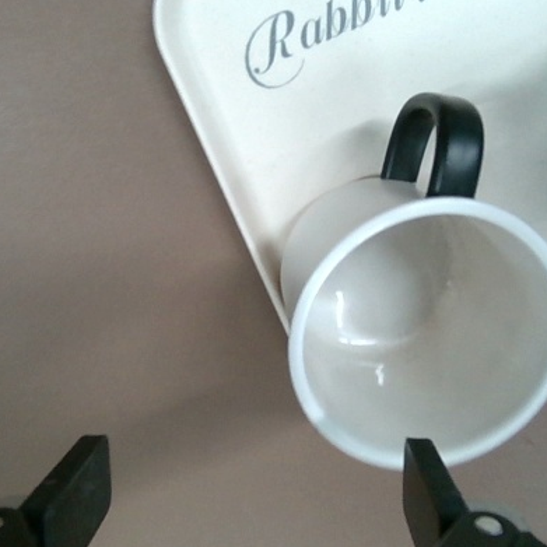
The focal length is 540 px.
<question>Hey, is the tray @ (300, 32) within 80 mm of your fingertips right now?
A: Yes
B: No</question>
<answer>B: No</answer>
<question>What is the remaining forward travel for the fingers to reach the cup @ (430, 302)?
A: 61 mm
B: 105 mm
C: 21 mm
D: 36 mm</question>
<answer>B: 105 mm</answer>
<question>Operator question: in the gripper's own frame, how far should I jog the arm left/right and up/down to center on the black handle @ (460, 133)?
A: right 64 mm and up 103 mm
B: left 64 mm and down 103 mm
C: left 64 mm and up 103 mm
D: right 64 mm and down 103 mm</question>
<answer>A: right 64 mm and up 103 mm</answer>
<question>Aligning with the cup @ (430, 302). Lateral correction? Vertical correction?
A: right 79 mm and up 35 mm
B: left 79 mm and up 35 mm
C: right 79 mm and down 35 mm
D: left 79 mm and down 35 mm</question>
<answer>A: right 79 mm and up 35 mm</answer>
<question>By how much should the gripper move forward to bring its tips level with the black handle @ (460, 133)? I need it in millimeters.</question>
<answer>16 mm</answer>
